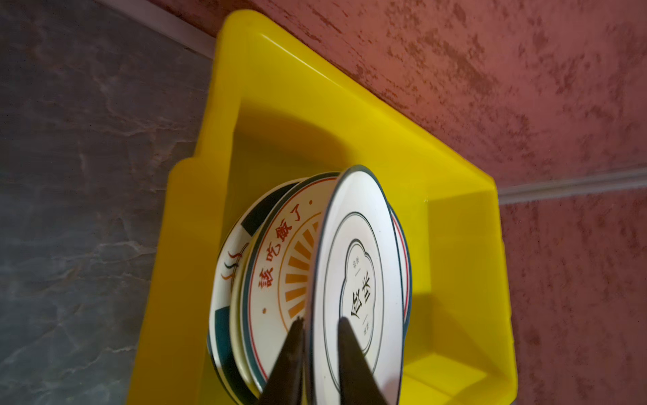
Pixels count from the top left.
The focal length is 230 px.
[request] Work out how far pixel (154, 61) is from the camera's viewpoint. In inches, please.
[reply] Roughly 7 in
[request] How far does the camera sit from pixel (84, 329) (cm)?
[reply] Roughly 13 cm
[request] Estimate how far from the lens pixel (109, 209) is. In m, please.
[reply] Roughly 0.14 m
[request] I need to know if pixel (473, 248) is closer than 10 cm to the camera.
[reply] No
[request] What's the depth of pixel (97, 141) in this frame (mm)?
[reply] Roughly 144 mm
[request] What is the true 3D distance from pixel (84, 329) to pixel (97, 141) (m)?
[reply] Roughly 0.11 m
